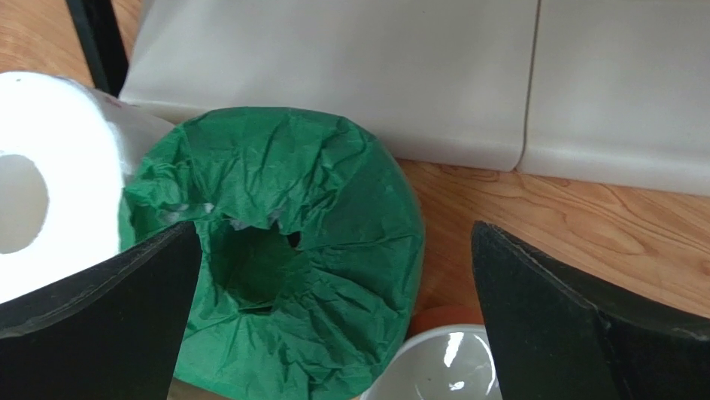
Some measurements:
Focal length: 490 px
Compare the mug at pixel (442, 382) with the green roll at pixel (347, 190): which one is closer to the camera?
green roll
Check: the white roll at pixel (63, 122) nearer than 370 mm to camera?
Yes.
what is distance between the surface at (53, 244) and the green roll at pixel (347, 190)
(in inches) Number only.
4.6
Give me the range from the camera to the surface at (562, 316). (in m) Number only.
0.090
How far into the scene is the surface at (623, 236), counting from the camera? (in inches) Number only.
10.5
